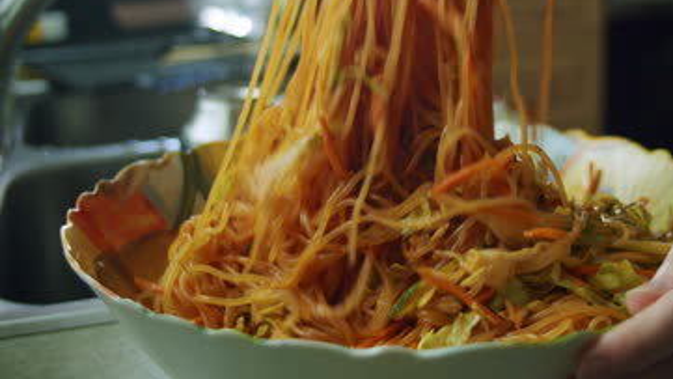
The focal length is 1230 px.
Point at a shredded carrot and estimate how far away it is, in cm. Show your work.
Pixel: (457, 294)
Edge pixels: (418, 269), (504, 322)
Size in the image = √((504 − 418)² + (322 − 269)²) = 101 px
True size ≈ 5.0 cm
Distance from the camera = focal length × true size ÷ size in the image = 1230 × 5.0 ÷ 101 = 60.9 cm
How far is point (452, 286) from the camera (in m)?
0.610
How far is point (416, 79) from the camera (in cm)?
66.5
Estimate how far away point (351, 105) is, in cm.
64.8
